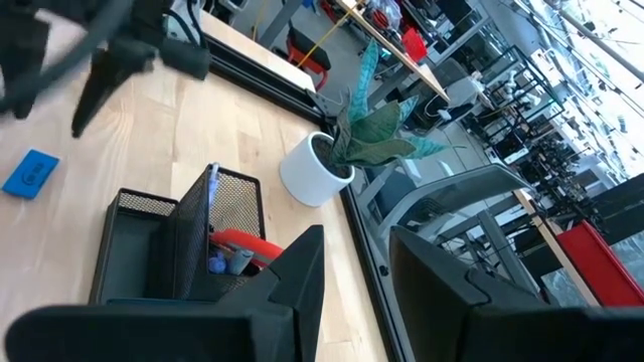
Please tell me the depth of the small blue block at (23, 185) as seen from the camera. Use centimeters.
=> approx. 25.6 centimeters
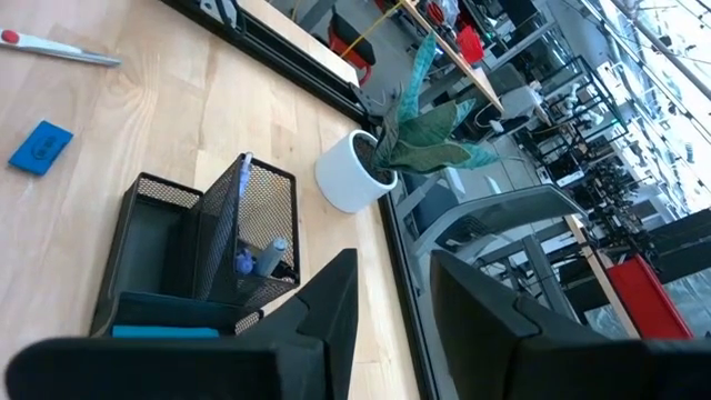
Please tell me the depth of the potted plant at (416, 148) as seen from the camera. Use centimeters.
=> approx. 40.5 centimeters
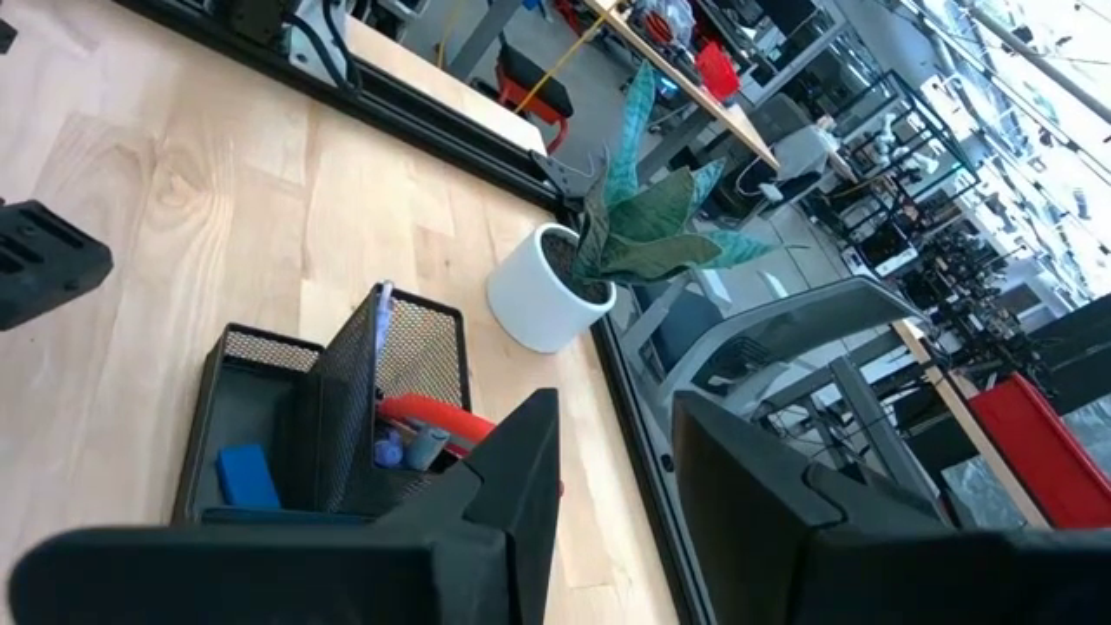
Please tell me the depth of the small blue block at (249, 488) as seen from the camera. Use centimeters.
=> approx. 27.5 centimeters
